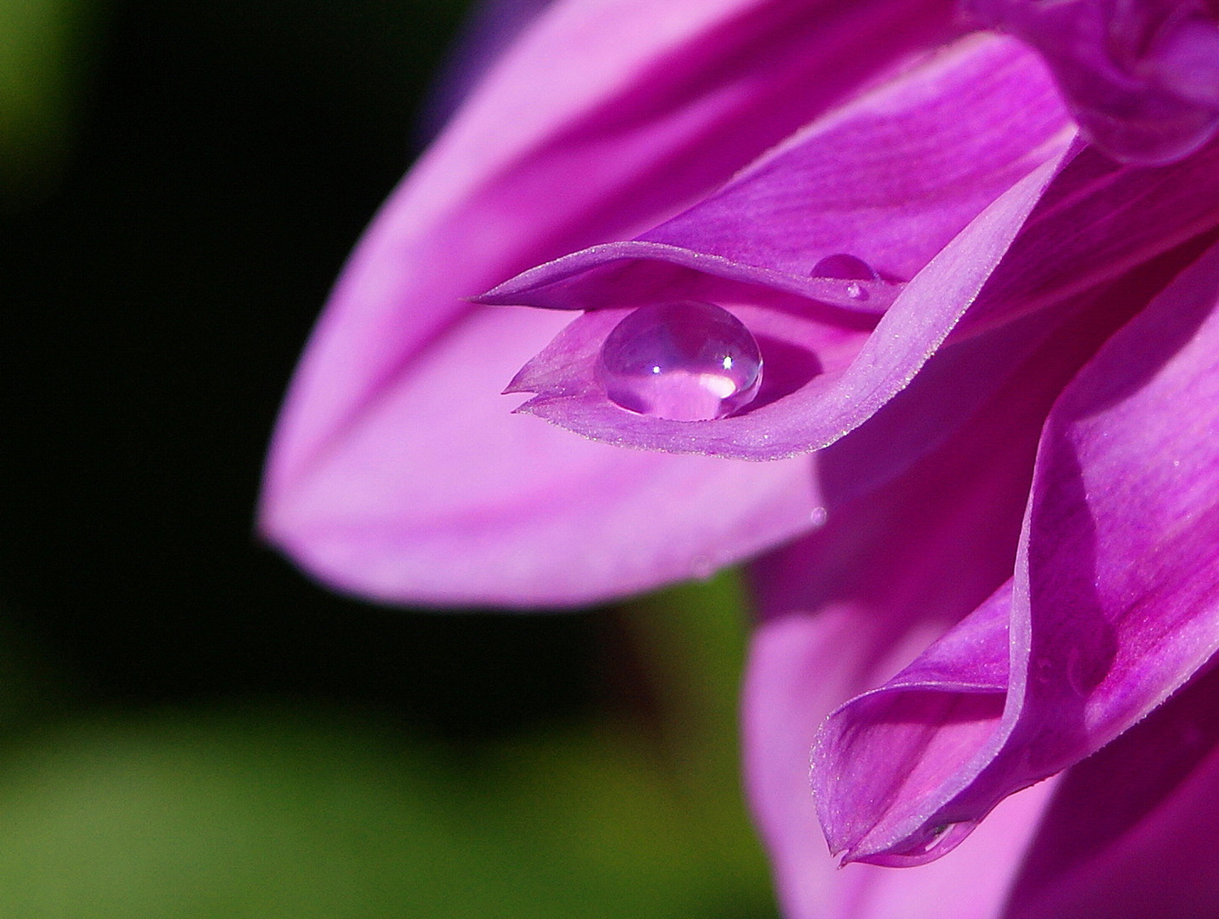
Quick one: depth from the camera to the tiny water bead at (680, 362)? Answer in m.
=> Maybe 0.068m.
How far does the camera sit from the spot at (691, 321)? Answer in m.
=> Approximately 0.068m.
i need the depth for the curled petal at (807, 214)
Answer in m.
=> Roughly 0.071m from the viewpoint.
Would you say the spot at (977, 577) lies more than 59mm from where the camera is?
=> yes
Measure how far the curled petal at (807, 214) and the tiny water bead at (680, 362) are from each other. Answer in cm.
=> Estimated: 0.7cm.
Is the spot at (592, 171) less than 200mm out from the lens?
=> yes
